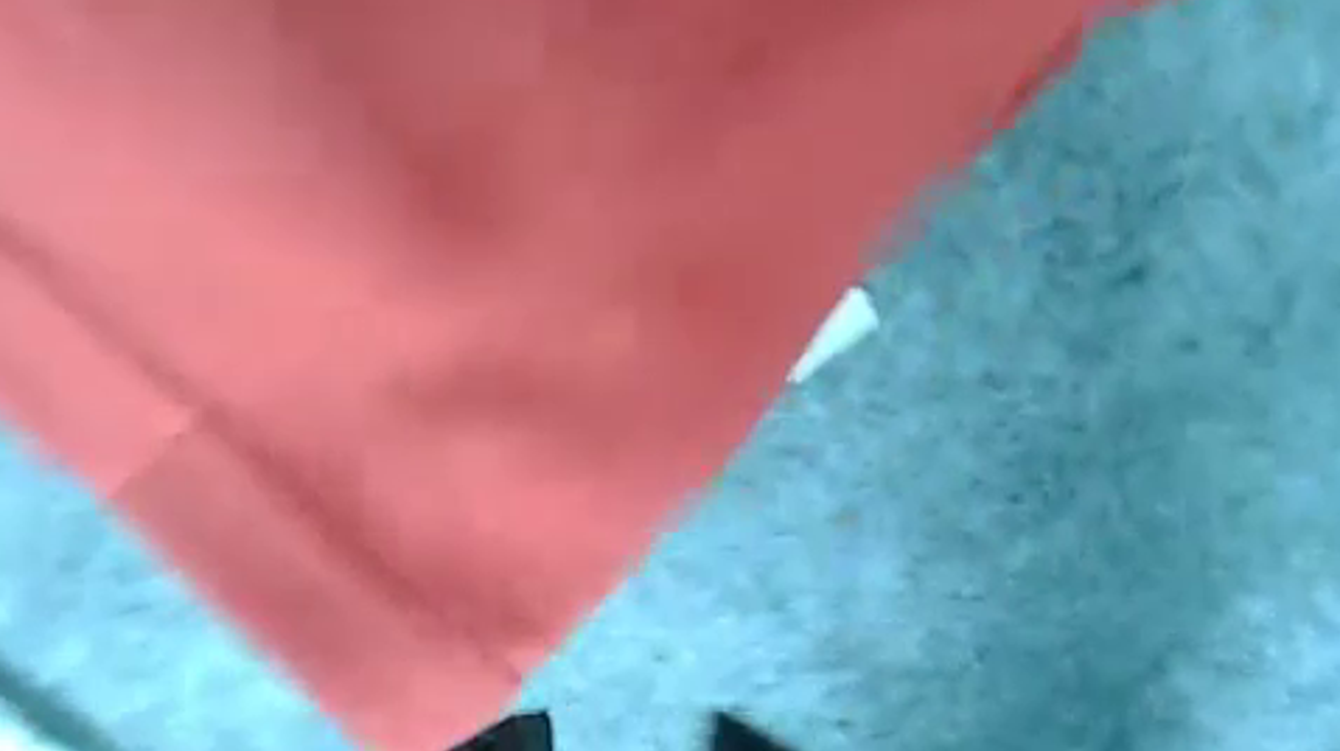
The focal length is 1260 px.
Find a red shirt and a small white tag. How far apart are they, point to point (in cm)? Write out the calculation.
Red shirt: pixel (438, 225), depth ≈ 16.1 cm
Small white tag: pixel (839, 332), depth ≈ 17.4 cm
Difference in the image plane ≈ 5.4 cm
Depth difference = 17.4 - 16.1 = 1.3 cm
Distance = sqrt(difference in the image plane^2 + depth difference^2) = sqrt(5.4^2 + 1.3^2) = 5.6 cm
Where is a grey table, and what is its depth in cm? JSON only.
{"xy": [1223, 533], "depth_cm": 19.7}
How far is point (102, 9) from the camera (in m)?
0.145
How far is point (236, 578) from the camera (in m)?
0.182
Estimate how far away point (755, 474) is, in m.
0.184
